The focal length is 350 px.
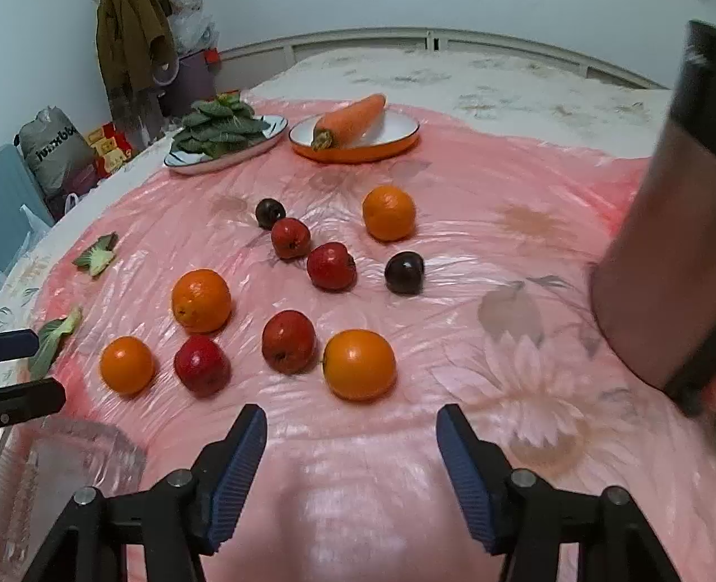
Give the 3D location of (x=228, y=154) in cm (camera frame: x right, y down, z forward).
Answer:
(-16.2, -17.5, 39.2)

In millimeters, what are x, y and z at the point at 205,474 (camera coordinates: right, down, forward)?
(-39, 46, 72)

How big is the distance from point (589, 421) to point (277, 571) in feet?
0.578

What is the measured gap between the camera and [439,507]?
0.420 ft

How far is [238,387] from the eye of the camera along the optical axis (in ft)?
0.603

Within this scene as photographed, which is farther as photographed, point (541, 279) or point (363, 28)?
point (363, 28)

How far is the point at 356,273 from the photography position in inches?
9.44

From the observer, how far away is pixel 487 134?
0.406 m

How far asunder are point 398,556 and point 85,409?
0.735 feet

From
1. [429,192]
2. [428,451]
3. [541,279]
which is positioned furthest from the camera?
[429,192]

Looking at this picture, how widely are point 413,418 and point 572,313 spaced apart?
0.143 meters

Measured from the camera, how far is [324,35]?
152.9cm

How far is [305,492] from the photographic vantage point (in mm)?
137

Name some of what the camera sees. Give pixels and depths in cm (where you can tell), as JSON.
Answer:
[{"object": "red apple", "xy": [289, 340], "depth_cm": 18.2}, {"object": "glass tray", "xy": [65, 460]}, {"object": "kettle", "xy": [697, 224]}]

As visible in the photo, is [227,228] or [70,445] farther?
[227,228]

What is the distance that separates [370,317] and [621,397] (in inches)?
6.81

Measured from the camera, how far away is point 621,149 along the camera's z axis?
431 millimetres

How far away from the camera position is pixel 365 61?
87.9 cm
